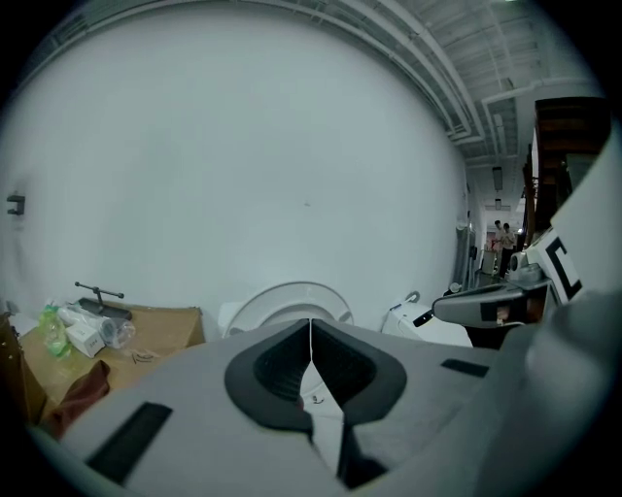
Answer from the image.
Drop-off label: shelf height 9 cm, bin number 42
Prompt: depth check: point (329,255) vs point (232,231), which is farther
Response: point (329,255)

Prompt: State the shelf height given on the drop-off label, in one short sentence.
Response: The shelf height is 9 cm.

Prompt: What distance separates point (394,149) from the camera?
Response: 73cm

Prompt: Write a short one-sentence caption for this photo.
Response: A wide fisheye view shows a grey gripper in front of a large white wall, with a cardboard box on the left and people far off on the right.

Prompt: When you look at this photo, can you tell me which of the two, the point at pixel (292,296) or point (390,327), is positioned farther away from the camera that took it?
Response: point (390,327)

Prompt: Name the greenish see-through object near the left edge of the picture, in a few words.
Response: a plastic bottle

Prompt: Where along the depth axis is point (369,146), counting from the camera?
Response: 65cm

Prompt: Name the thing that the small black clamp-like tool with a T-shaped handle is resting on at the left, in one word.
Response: Box

